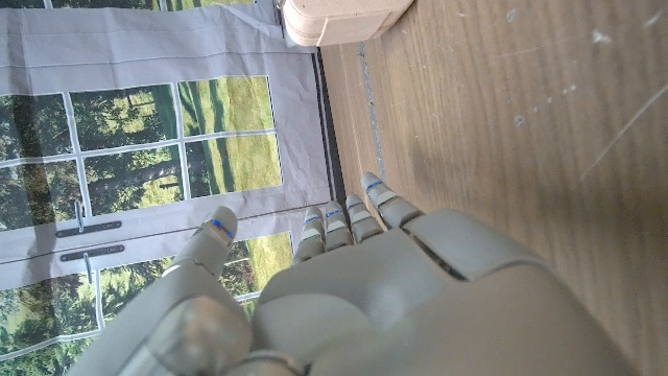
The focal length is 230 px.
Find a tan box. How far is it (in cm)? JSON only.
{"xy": [326, 22], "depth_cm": 16.9}
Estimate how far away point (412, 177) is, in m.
0.23
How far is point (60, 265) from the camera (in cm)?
46.8
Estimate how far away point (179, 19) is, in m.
0.51
